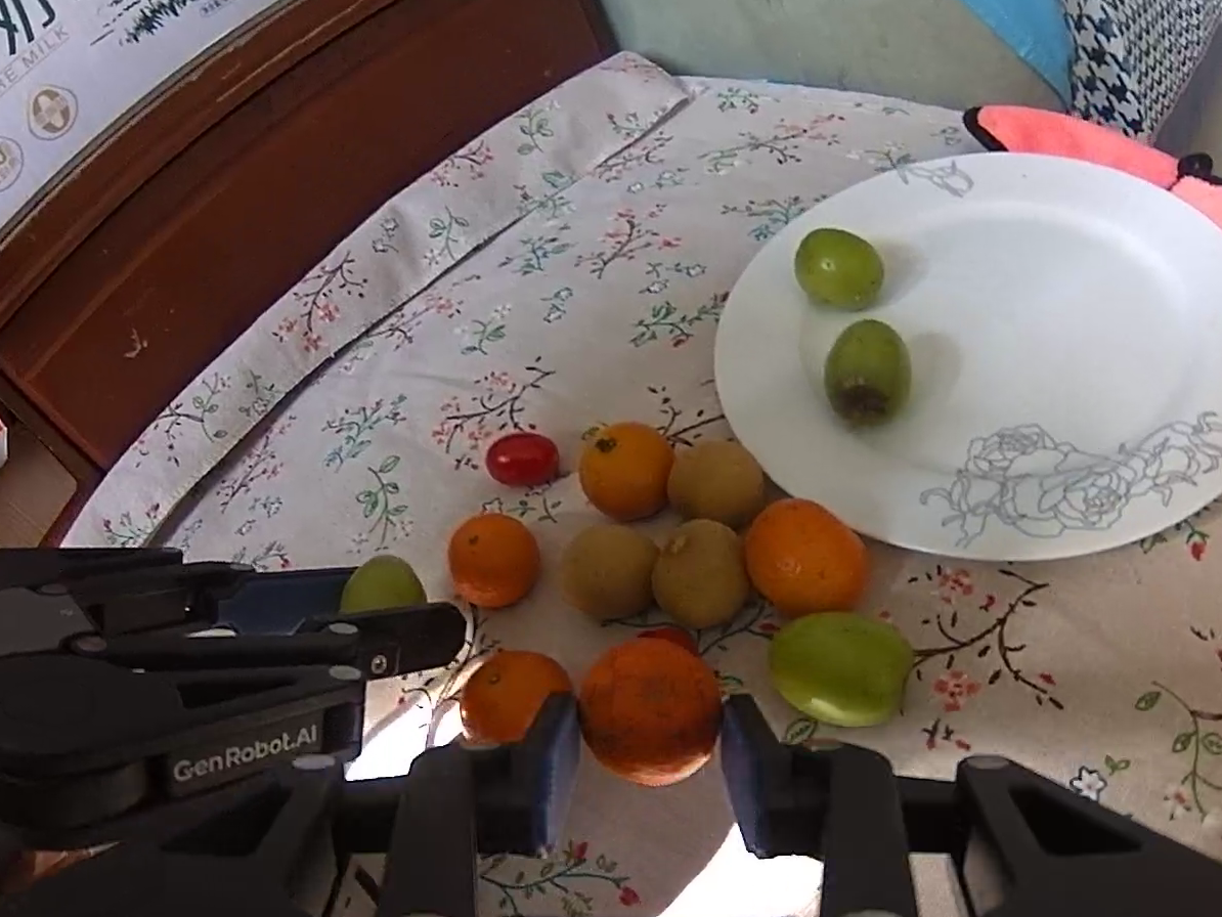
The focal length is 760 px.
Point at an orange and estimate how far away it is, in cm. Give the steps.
Pixel: (649, 709)
Opposite edges: (607, 651), (695, 769)
Size in pixels = √((695 - 607)² + (769 - 651)²) = 147 px
Actual size ≈ 2.7 cm
Distance from the camera = focal length · actual size / size in pixels = 760 · 2.7 / 147 = 14.0 cm
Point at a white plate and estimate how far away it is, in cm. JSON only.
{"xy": [1118, 274], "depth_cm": 23.0}
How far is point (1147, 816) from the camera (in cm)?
14.6
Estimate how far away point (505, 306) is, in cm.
35.1
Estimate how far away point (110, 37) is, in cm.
27.5
